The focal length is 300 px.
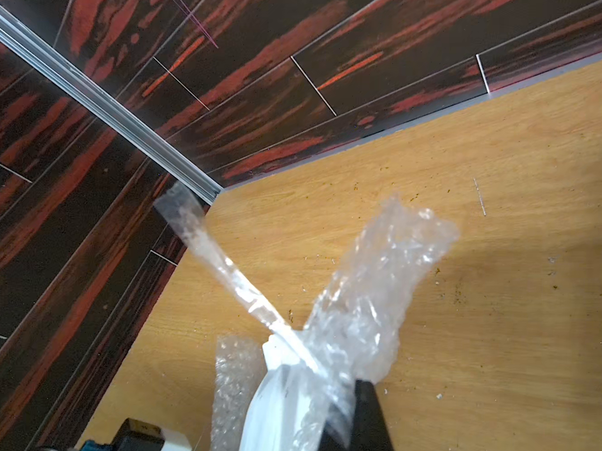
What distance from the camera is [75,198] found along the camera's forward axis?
0.680 m

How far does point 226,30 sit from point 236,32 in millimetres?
15

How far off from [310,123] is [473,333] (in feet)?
1.379

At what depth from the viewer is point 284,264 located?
446mm

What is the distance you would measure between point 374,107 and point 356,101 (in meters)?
0.029

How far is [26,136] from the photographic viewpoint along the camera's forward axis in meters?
0.645

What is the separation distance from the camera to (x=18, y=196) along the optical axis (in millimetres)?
628

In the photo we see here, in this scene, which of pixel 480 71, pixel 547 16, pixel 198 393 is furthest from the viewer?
pixel 198 393

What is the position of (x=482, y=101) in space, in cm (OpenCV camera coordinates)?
(23.3, -14.9, 36.1)

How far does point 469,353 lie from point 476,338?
0.012 meters

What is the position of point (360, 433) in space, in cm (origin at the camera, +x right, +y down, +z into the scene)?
(1.5, 4.8, 7.3)

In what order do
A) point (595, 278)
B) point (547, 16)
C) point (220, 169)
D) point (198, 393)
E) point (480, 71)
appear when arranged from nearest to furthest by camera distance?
point (595, 278) < point (547, 16) < point (480, 71) < point (198, 393) < point (220, 169)

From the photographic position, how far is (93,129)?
714 millimetres

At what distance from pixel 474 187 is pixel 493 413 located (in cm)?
19.7

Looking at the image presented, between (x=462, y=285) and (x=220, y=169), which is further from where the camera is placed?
(x=220, y=169)

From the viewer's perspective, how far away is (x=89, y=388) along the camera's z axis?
65.7 cm

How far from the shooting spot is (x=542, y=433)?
0.168m

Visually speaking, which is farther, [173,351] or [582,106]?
[173,351]

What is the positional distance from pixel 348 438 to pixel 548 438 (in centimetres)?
18.3

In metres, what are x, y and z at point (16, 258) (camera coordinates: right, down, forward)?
(-0.496, 0.055, 0.617)

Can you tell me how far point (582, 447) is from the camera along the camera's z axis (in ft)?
0.500

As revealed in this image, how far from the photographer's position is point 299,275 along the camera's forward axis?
0.411m
